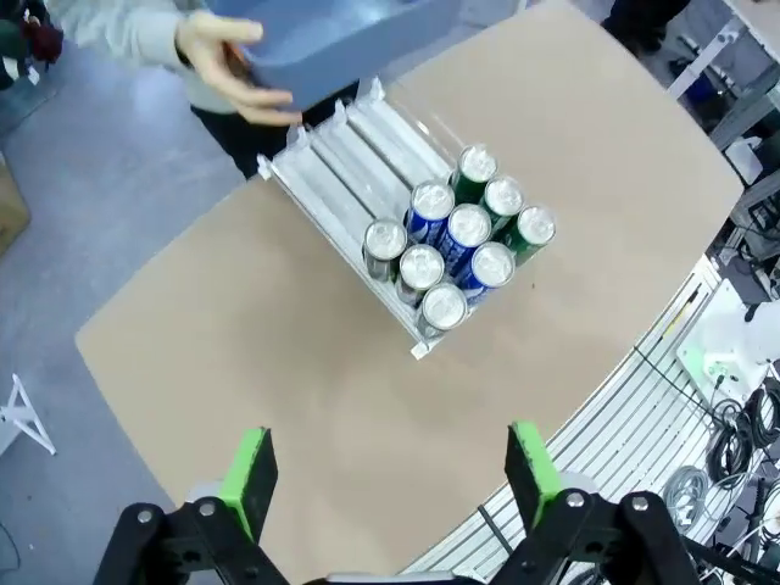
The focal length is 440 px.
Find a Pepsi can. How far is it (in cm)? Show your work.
Position in the image: (432, 195)
Opposite edges: (410, 207), (448, 216)
Span in the image = √((448 - 410)² + (216 - 207)²) = 39 px
Physical span ≈ 4.6 cm
Distance = focal length × physical span / span in the image = 440 × 4.6 / 39 = 51.9 cm
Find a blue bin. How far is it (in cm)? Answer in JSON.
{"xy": [361, 31], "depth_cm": 37.0}
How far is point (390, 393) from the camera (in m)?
0.602
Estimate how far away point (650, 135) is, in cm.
71.2
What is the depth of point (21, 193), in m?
1.529
